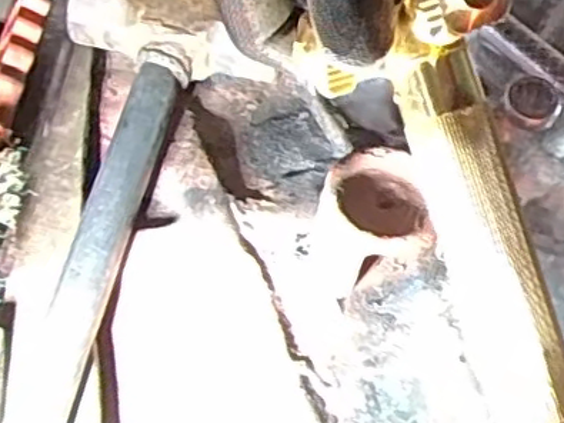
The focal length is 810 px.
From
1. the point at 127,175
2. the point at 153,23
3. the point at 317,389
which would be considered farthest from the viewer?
the point at 153,23

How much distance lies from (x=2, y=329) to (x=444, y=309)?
0.707 feet

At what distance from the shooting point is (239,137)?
18.31 inches

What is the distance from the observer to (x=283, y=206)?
0.42 meters

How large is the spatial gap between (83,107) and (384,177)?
202mm

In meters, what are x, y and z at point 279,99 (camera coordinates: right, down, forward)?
(-0.002, -0.068, 0.490)

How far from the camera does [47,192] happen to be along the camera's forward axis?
1.472 ft

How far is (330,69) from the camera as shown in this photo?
25.0 cm

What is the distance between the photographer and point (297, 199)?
421 mm

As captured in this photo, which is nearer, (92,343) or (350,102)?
(92,343)

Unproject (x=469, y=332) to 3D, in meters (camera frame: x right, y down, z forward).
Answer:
(0.088, 0.057, 0.382)

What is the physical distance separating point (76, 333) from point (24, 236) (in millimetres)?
82

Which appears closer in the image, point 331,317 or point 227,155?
point 331,317

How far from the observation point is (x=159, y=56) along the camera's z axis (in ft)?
1.50

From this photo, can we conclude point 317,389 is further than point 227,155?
No

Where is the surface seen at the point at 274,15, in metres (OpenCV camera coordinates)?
(-0.002, -0.063, 0.258)

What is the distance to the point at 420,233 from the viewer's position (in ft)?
1.16

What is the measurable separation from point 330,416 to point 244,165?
0.482 ft

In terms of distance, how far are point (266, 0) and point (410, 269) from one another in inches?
7.28

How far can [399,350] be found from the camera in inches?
14.98

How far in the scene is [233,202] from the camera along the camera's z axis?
1.375ft

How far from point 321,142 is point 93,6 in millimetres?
154

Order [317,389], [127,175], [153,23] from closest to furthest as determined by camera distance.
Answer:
[317,389], [127,175], [153,23]
